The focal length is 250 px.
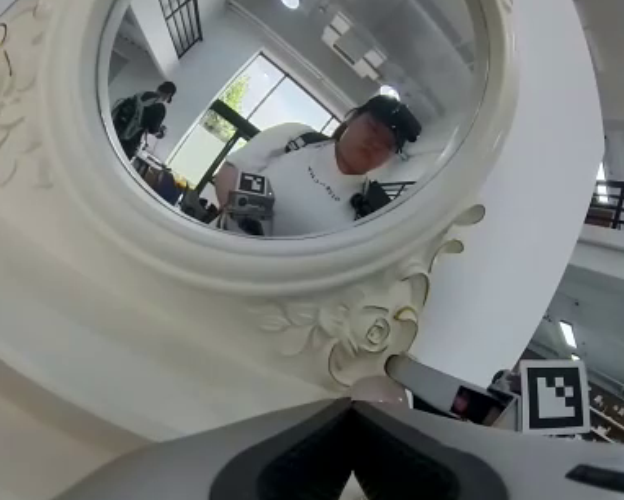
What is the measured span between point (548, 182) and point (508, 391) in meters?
0.49

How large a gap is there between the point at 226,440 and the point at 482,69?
50.2cm

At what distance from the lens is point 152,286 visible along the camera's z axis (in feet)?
0.69

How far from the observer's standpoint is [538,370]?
0.14 m

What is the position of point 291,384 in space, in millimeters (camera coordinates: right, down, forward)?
(-27, 153, 261)

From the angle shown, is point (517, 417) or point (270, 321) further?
point (270, 321)

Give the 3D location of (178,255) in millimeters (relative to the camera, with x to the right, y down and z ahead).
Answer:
(-115, 4, 206)

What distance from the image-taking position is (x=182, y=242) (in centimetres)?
20.5

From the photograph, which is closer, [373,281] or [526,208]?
[373,281]

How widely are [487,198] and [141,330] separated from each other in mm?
455

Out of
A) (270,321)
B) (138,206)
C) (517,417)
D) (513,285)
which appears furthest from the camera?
(513,285)

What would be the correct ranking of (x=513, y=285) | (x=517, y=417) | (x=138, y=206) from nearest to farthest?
(x=517, y=417)
(x=138, y=206)
(x=513, y=285)

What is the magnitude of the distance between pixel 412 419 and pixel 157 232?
22.3 centimetres

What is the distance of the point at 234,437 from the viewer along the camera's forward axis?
0.222 feet

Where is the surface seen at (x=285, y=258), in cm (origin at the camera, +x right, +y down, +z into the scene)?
(-2.5, 0.8, 23.1)

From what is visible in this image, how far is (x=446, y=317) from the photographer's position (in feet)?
1.09

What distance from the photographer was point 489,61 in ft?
0.91

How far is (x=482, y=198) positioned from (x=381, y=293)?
0.706 feet

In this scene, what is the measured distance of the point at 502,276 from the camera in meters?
0.37

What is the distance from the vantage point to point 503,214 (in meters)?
0.34

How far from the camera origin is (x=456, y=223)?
0.945 ft

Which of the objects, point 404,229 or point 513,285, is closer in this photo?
point 404,229

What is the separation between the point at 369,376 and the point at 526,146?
471 millimetres
